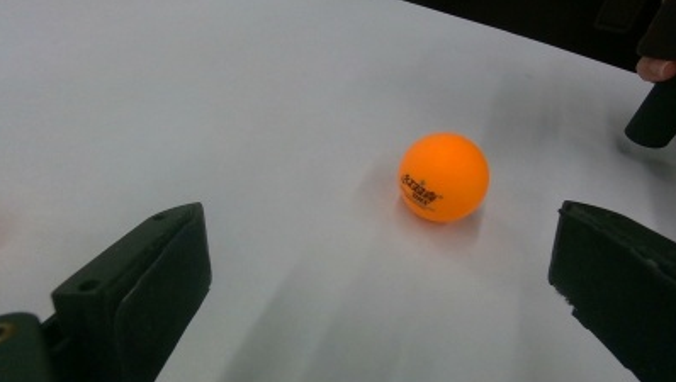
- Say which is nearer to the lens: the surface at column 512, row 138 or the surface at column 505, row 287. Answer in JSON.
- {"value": "surface at column 505, row 287"}
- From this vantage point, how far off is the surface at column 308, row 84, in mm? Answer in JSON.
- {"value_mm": 249}
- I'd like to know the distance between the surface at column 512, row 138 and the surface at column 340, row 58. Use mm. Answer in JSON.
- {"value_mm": 137}
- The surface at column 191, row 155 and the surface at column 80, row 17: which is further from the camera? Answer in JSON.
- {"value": "surface at column 80, row 17"}
